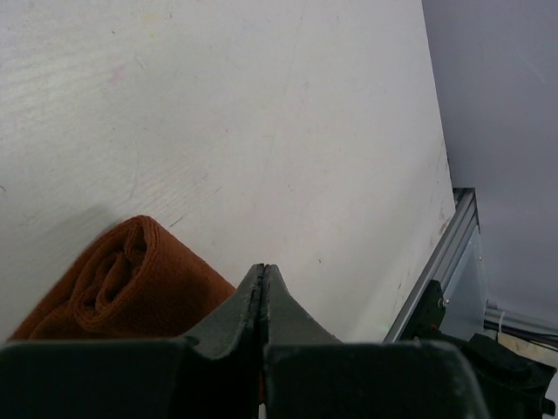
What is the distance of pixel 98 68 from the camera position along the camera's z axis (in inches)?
6.44

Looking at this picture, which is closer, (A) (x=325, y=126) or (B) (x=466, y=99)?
(A) (x=325, y=126)

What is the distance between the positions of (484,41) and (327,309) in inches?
15.79

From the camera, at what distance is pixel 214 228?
21.9cm

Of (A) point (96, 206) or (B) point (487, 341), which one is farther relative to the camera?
(B) point (487, 341)

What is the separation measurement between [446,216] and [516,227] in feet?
0.53

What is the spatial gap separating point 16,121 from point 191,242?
103 millimetres

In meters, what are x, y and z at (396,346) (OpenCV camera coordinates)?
(0.011, 0.013, 0.034)

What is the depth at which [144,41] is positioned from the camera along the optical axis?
7.00 inches

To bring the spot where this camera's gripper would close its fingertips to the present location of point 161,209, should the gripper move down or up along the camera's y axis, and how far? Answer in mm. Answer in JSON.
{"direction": "up", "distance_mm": 26}

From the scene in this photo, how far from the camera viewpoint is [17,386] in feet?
0.10

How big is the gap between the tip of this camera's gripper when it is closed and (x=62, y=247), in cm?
9.7

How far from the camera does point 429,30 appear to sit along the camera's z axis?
0.47m

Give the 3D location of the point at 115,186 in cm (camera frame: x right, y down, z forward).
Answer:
(-8.7, -1.3, 17.3)

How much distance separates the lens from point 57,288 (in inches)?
6.18

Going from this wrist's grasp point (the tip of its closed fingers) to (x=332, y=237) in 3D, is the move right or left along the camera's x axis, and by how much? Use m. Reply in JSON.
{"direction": "right", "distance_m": 0.052}

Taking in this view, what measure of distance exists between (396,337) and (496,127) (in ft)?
1.11

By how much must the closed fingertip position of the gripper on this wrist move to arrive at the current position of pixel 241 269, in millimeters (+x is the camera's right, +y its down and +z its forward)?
(-22, 15, 88)

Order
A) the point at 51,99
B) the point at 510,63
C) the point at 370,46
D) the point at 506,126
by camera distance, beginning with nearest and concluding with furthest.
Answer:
the point at 51,99
the point at 370,46
the point at 510,63
the point at 506,126

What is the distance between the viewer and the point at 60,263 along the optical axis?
0.16 meters

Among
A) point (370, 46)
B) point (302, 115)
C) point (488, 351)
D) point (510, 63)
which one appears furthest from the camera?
point (510, 63)

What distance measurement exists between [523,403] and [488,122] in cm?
36.7

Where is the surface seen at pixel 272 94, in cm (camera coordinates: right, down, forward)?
(-0.9, -8.5, 24.5)

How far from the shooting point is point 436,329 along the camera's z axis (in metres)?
0.46

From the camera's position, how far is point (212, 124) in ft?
0.69

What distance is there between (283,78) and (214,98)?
0.07m

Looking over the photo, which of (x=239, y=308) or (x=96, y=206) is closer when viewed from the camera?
(x=239, y=308)
